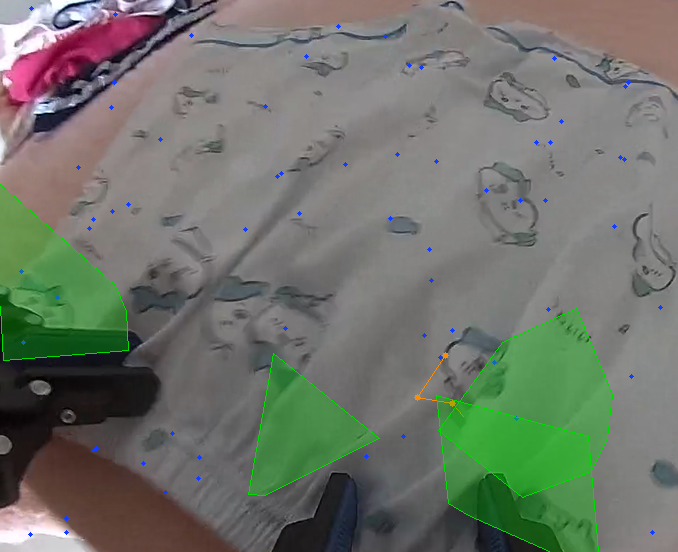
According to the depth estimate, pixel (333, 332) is 0.163 m from the camera.
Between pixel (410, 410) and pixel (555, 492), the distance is 0.056 m.
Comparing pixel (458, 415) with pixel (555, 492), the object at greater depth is pixel (458, 415).
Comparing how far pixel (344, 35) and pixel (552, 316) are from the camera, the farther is pixel (344, 35).
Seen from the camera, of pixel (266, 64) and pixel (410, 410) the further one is pixel (266, 64).
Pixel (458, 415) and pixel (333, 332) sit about 0.054 m from each other.
